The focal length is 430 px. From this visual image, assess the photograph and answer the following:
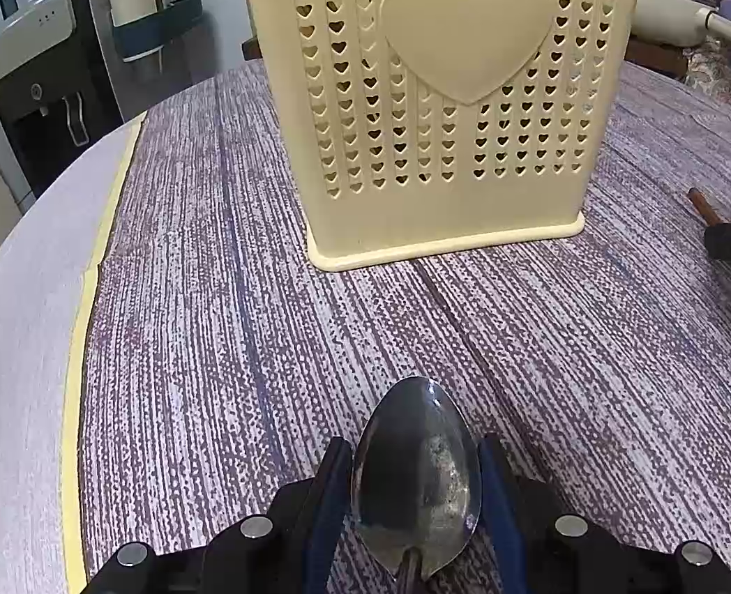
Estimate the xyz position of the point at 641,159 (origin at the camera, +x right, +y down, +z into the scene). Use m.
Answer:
(0.183, -0.099, 0.236)

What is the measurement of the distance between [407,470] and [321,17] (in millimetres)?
132

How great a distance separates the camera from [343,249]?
18.3cm

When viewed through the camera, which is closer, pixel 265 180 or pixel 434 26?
pixel 434 26

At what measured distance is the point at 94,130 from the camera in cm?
60.5

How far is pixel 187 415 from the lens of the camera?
0.476 feet

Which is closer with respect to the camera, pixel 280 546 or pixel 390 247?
pixel 280 546

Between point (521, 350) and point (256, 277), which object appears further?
point (256, 277)

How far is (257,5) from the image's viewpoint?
10.6 centimetres

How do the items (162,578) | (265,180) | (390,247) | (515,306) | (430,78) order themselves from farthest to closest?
(265,180)
(390,247)
(515,306)
(430,78)
(162,578)

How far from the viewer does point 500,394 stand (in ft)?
0.442

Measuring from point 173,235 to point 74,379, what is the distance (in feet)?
0.317

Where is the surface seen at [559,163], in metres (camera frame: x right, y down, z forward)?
(0.079, -0.057, 0.159)

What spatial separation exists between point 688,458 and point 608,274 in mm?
89

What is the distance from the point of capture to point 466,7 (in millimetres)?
109

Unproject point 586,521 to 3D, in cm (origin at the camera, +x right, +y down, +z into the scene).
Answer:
(4.2, 4.3, 6.5)

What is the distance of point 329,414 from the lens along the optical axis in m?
0.139

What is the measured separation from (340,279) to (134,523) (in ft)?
0.418

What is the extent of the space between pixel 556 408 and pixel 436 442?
5.0 cm

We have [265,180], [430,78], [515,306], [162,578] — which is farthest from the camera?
[265,180]

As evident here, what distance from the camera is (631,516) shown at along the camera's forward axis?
9.8 cm

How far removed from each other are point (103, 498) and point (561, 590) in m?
0.150

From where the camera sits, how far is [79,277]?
0.217 metres
